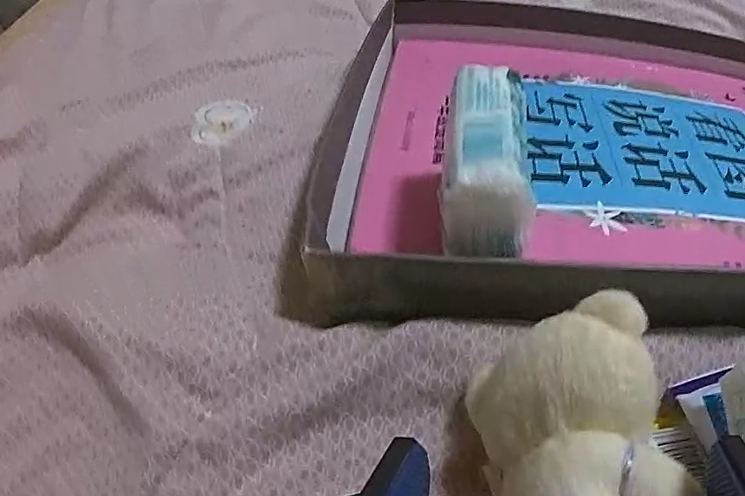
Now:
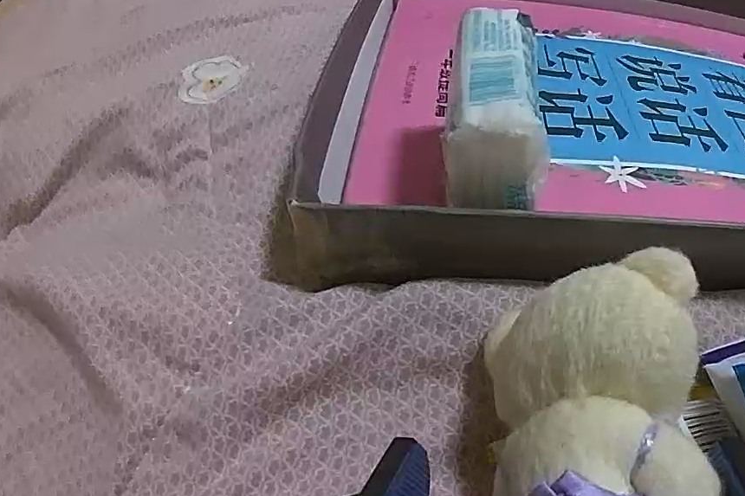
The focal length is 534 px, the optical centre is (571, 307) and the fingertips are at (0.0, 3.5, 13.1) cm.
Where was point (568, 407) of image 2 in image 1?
[553, 444]
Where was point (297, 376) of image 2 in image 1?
[310, 405]
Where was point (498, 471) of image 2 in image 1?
out of view
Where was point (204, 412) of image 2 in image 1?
[225, 435]
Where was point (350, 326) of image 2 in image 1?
[356, 361]
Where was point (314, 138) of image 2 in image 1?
[321, 189]
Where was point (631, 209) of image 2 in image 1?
[612, 253]
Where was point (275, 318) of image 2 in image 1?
[288, 351]
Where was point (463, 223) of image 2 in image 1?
[457, 269]
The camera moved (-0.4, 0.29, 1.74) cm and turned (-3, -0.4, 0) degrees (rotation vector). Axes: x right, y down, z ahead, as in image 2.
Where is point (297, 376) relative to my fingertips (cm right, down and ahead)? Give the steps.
Match in image 1: (310, 405)
Lens distortion: too large to triangulate
Estimated depth ≈ 12.7 cm
Right of the camera ≈ -7.2 cm
Down from the camera ≈ 1.8 cm
From the fingertips = (right, down, depth) - fingertips = (-7.2, 1.8, 12.7) - (0.0, 3.5, 13.1) = (-7.2, -1.7, -0.4) cm
Between the fingers? no
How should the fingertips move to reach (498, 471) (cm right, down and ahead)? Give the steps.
Match in image 1: out of view, so can't triangulate
Estimated depth ≈ 11.3 cm
Right of the camera = (x - centre x) · depth / focal length = (498 - 571) · 11.3 / 534 = -1.5 cm
Down from the camera = (y - centre y) · depth / focal length = (471 - 307) · 11.3 / 534 = 3.5 cm
From the fingertips = (right, down, depth) - fingertips = (-1.5, 3.5, 11.3) - (0.0, 3.5, 13.1) = (-1.5, 0.0, -1.8) cm
Between the fingers? yes
